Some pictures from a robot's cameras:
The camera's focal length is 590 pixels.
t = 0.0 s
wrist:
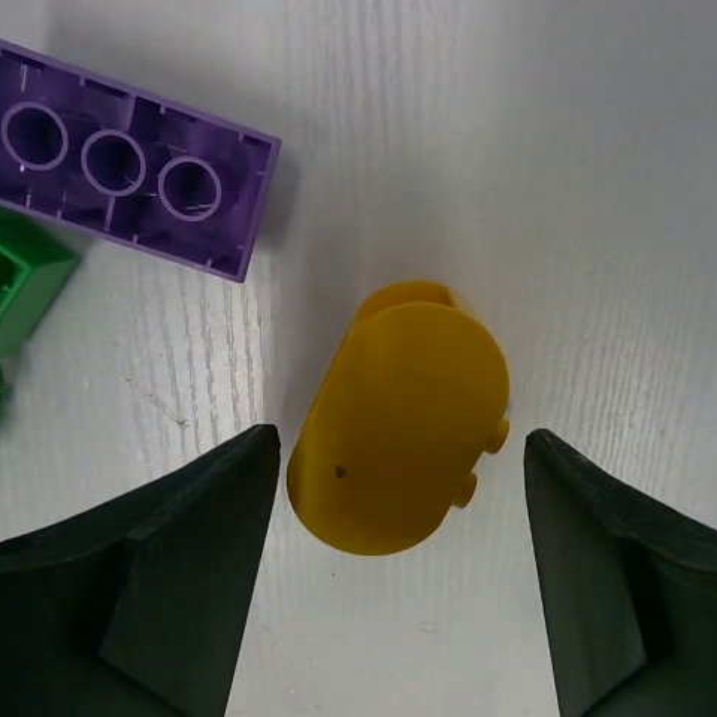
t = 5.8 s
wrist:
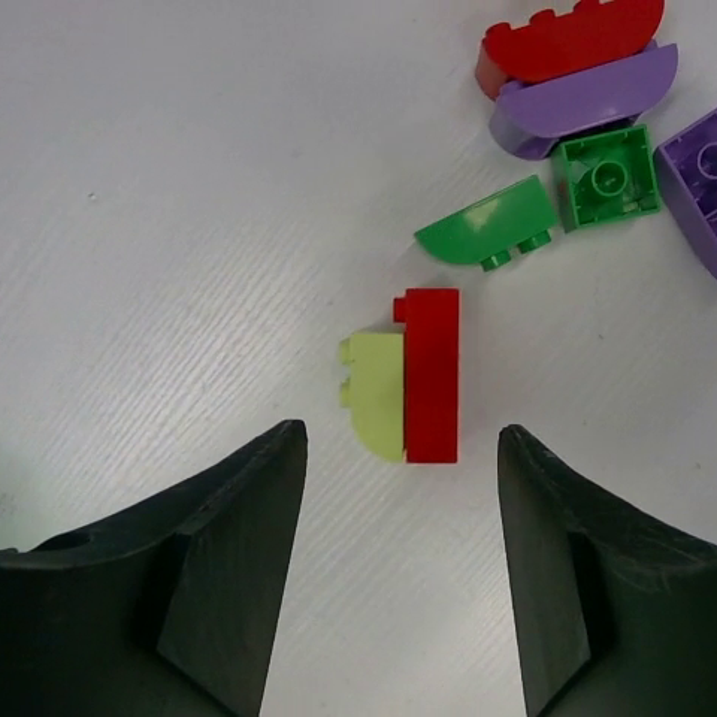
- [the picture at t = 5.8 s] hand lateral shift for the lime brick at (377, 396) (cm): left by 1.0
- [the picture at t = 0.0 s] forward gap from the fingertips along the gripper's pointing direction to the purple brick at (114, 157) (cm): 3.0
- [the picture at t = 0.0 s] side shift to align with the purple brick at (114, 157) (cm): left by 6.0
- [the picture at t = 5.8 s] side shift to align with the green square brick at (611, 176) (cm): right by 7.6
